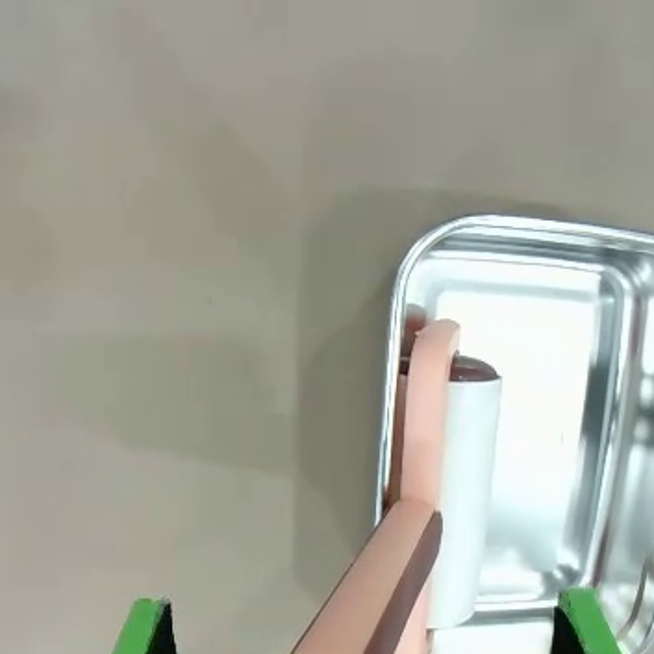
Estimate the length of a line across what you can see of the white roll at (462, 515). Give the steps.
True size ≈ 10.5 cm
Endpoints: (453, 625), (477, 359)
Apparent size = sqrt((477 - 453)^2 + (625 - 359)^2) = 267 px
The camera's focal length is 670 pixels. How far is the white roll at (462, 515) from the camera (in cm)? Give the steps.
Depth = focal length * true size / apparent size = 670 * 10.5 / 267 = 26.3 cm
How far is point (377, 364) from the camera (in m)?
0.28
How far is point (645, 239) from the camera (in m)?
0.22
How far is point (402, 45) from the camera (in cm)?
24.4
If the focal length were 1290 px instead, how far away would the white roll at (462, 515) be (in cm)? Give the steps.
Depth = focal length * true size / apparent size = 1290 * 10.5 / 267 = 50.7 cm
